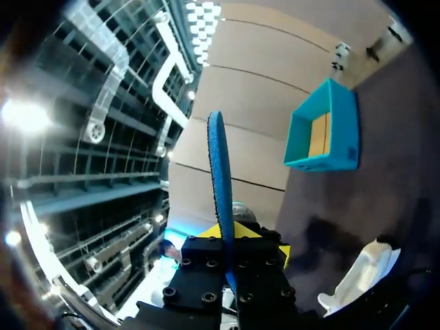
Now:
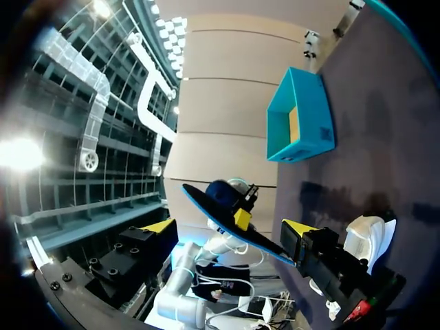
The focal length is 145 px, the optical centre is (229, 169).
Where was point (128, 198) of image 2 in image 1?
[128, 174]
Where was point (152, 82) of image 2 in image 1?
[171, 63]
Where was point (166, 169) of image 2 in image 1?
[173, 153]
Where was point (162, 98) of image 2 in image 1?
[179, 81]
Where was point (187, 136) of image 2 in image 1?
[200, 123]
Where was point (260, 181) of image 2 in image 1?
[269, 183]
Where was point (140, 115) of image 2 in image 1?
[154, 93]
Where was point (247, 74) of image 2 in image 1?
[271, 72]
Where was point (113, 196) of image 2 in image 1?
[113, 170]
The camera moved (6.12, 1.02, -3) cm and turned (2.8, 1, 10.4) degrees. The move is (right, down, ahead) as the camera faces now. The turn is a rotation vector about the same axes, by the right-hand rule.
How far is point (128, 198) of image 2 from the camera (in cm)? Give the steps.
Match in image 1: (128, 174)
Lens distortion: too large to triangulate
Depth ≈ 468.4 cm
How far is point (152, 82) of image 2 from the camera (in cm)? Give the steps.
Match in image 1: (171, 63)
Lens distortion: too large to triangulate
Depth ≈ 393.8 cm
